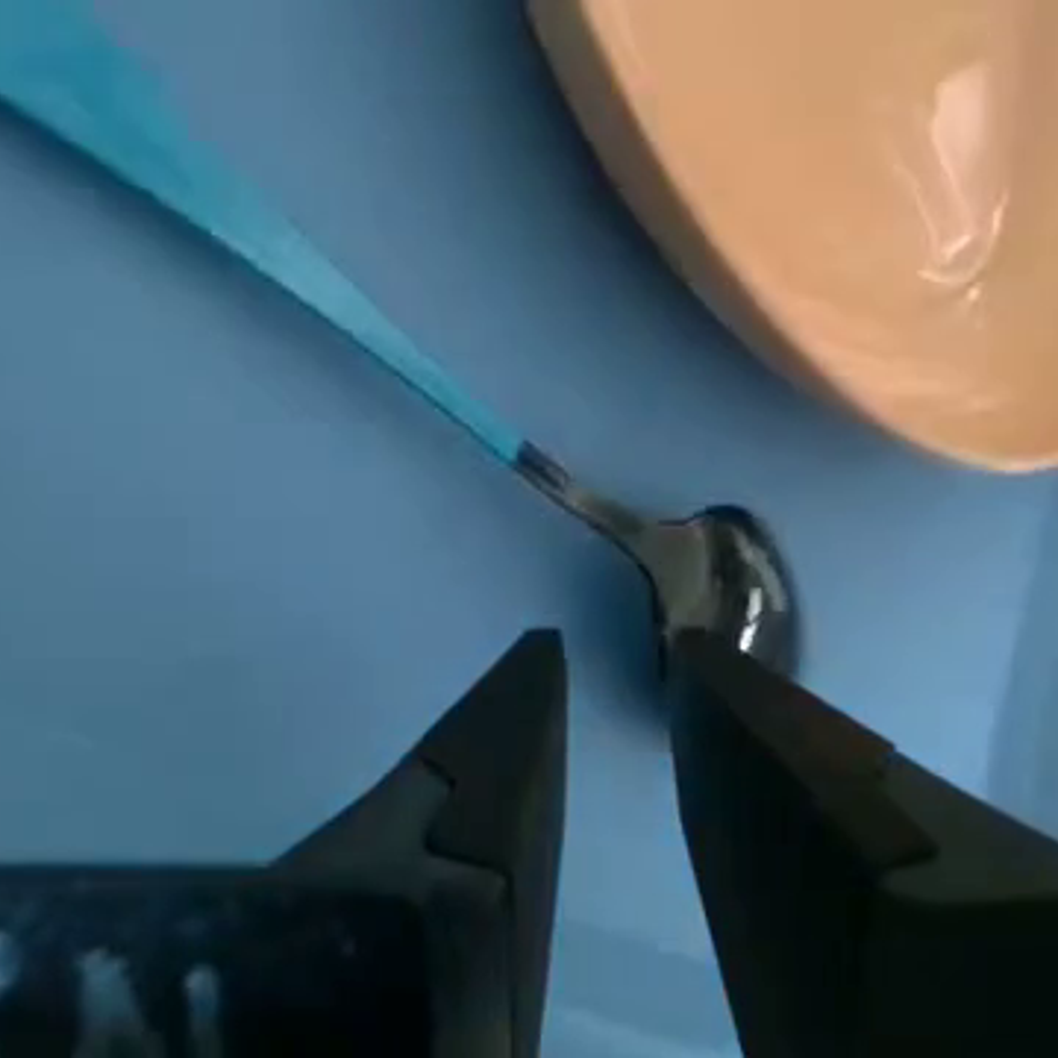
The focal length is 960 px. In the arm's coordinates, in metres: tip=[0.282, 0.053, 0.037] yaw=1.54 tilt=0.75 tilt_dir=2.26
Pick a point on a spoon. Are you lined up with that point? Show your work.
Spoon: pixel (30, 48)
Where the gripper would land if lowered straight down: (401, 676)
Offset right in the image: about -0.057 m
Offset up in the image: about 0.079 m
Image right, in the arm's axes = (cos(yaw), sin(yaw)) = (cos(1.54), sin(1.54)) = (0.031, 1.000)
Image up, in the arm's axes = (-sin(yaw), cos(yaw)) = (-1.000, 0.031)
Move = offset right * image right + offset up * image up = -0.057 * (0.031, 1.000) + 0.079 * (-1.000, 0.031) = (-0.081, -0.055) m
New position = tip + move = (0.282, 0.053) + (-0.081, -0.055) = (0.201, -0.002) m
Length of the move = sqrt((-0.081)^2 + (-0.055)^2) = 0.098 m
Lined up (within 0.02 m)? 0.098 >= 0.02, so no
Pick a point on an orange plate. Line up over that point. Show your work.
Orange plate: pixel (918, 171)
Where the gripper would land if lowered straight down: (401, 676)
Offset right in the image: about 0.130 m
Offset up in the image: about 0.115 m
Image right, in the arm's axes = (cos(yaw), sin(yaw)) = (cos(1.54), sin(1.54)) = (0.031, 1.000)
Image up, in the arm's axes = (-sin(yaw), cos(yaw)) = (-1.000, 0.031)
Move = offset right * image right + offset up * image up = 0.130 * (0.031, 1.000) + 0.115 * (-1.000, 0.031) = (-0.111, 0.134) m
New position = tip + move = (0.282, 0.053) + (-0.111, 0.134) = (0.171, 0.187) m
Length of the move = sqrt((-0.111)^2 + 0.134^2) = 0.174 m
Lined up before moving (within 0.02 m)? 0.174 >= 0.02, so no
